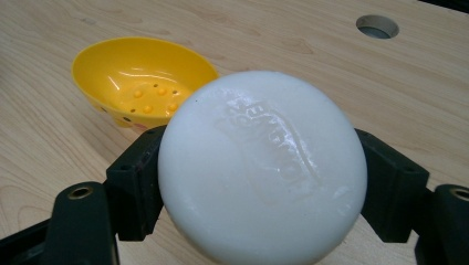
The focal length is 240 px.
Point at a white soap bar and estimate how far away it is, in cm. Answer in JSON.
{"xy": [262, 163], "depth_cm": 6.9}
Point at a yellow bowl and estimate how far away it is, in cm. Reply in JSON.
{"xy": [137, 74], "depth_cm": 21.7}
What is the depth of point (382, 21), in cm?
30.6
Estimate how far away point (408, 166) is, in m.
0.07
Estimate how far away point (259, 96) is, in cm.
7.7
